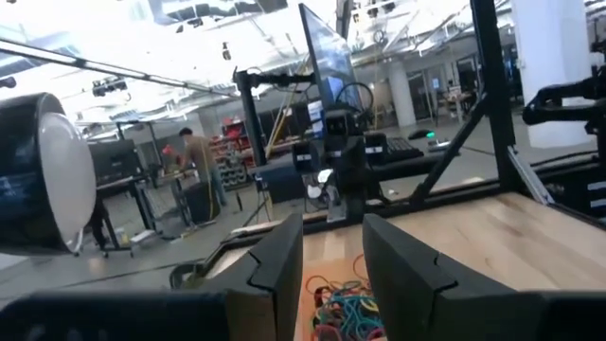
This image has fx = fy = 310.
camera proximity the surface at (x=311, y=269) vs the surface at (x=180, y=119) ... the surface at (x=311, y=269)
distance from camera to the surface at (x=535, y=62) ... 251 centimetres
camera range to the surface at (x=138, y=162) ... 336 centimetres
the surface at (x=138, y=162)–the surface at (x=180, y=119) distance ... 75 centimetres
